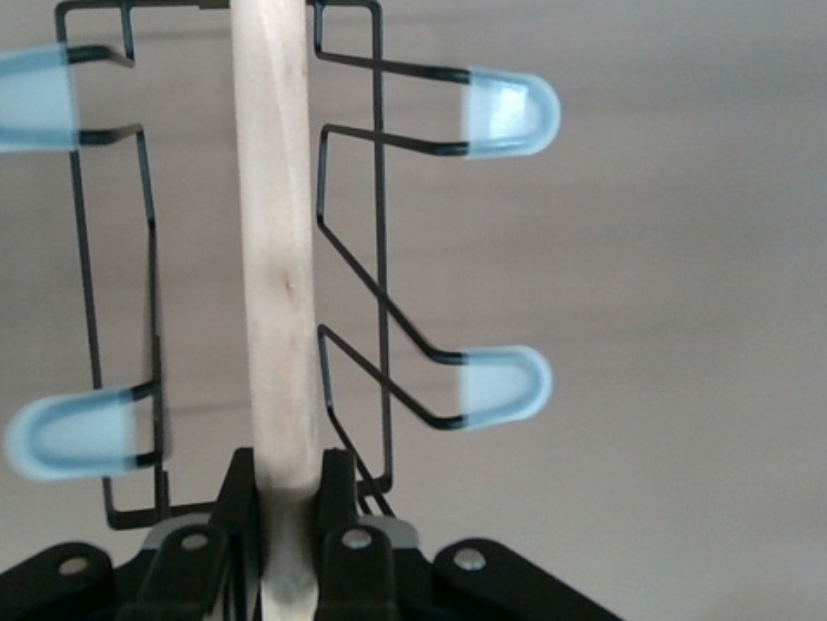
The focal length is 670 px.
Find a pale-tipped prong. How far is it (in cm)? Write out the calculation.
Location: (78, 434)
Opposite edges: (66, 395), (72, 477)
Apparent size = √((72 - 66)² + (477 - 395)²) = 82 px
Real size ≈ 1.8 cm
Distance = focal length × real size / apparent size = 670 × 1.8 / 82 = 14.7 cm
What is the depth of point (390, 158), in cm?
41.0
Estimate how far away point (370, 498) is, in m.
0.51
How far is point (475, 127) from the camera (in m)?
0.15
